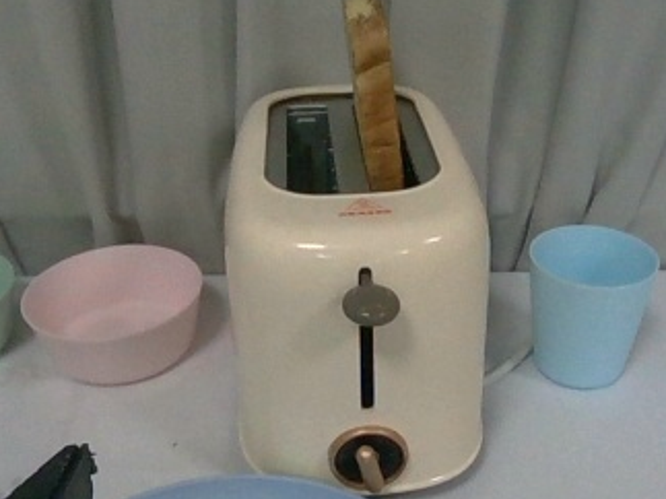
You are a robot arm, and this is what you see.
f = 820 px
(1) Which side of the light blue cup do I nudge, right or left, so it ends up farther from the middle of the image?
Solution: left
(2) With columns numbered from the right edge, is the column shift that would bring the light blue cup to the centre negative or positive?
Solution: positive
